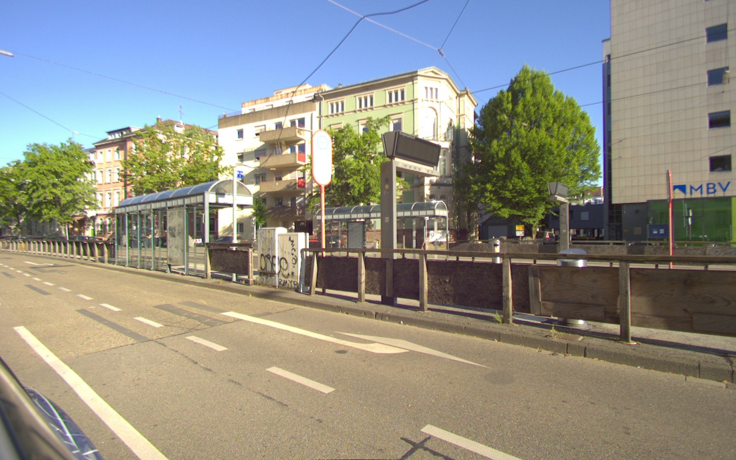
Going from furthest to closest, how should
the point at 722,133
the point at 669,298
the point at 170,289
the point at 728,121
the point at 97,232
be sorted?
the point at 97,232, the point at 728,121, the point at 722,133, the point at 170,289, the point at 669,298

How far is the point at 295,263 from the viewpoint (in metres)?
8.77

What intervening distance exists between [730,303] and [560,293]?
1.64 m

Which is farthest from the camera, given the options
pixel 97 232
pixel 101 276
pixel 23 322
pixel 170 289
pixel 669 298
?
pixel 97 232

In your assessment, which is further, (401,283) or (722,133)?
(722,133)

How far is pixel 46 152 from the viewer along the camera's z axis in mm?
52899

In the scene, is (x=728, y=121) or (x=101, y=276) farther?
(x=728, y=121)

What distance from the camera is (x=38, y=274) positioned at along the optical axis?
49.2 feet

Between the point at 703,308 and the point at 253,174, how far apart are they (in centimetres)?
4452

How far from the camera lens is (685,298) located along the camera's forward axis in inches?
167

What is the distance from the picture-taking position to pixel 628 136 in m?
33.0

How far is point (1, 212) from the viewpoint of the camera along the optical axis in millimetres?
67984

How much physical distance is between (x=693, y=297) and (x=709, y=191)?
30.4 metres

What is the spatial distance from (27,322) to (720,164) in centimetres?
4775

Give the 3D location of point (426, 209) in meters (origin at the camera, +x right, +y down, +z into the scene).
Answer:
(3.14, -0.94, 18.66)

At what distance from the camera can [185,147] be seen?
46891 millimetres

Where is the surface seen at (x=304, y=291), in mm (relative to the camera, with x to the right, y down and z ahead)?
(-1312, 1384, 8749)

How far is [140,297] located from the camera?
357 inches

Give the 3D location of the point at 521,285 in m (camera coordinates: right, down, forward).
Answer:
(2.25, 0.78, 5.43)

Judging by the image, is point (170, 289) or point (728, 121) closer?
point (170, 289)

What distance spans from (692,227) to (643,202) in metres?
6.00

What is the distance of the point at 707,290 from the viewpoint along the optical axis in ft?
13.6

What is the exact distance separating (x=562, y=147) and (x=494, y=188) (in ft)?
18.7
